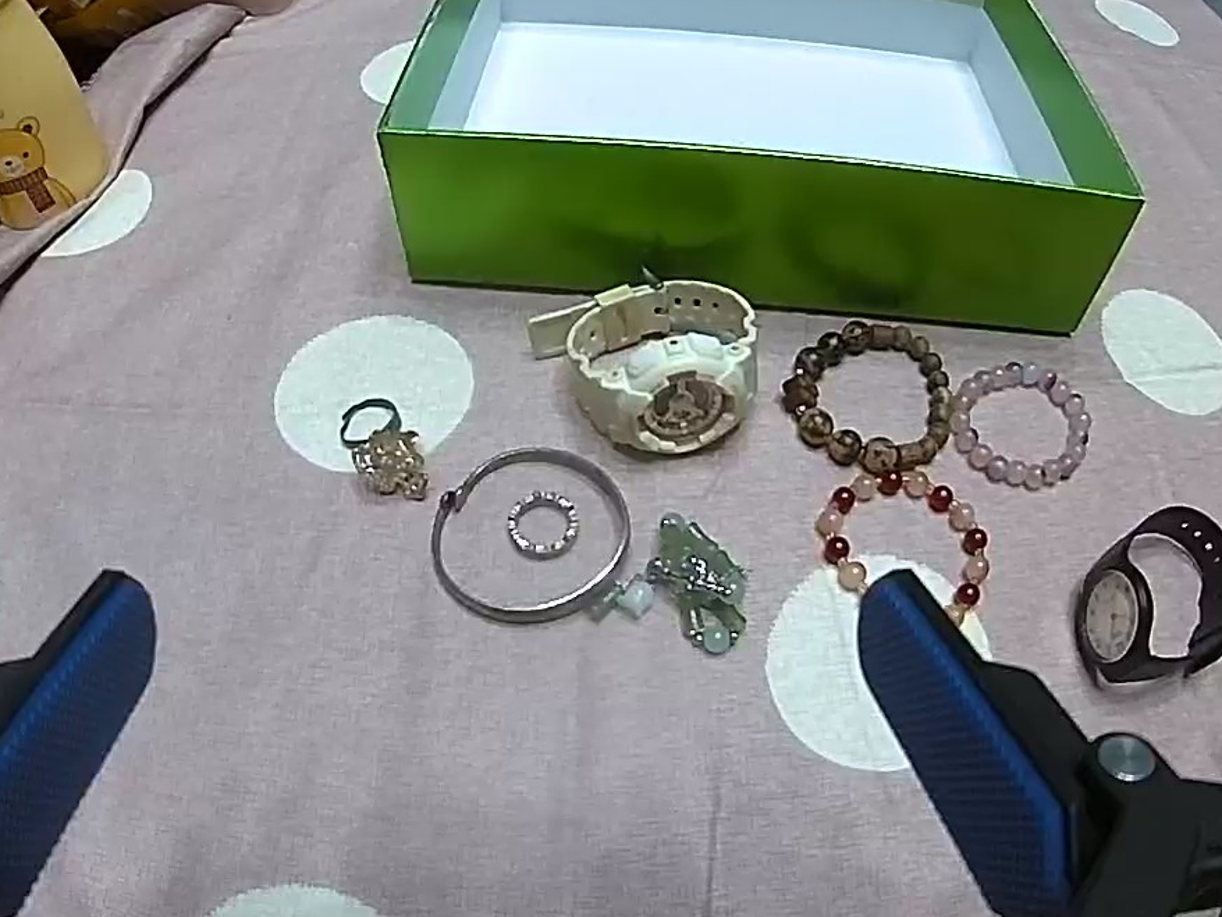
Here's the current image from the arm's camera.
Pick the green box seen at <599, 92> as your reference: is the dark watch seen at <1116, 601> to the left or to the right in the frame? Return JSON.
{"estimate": "right"}
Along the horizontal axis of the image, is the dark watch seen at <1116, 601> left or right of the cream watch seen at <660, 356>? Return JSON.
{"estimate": "right"}
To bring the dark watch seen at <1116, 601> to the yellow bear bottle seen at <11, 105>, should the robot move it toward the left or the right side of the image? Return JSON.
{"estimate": "left"}
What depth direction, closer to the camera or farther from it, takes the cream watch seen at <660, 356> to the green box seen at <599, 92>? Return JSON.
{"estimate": "farther"}
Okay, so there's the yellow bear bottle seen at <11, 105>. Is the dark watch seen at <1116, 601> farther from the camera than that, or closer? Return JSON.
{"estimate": "closer"}
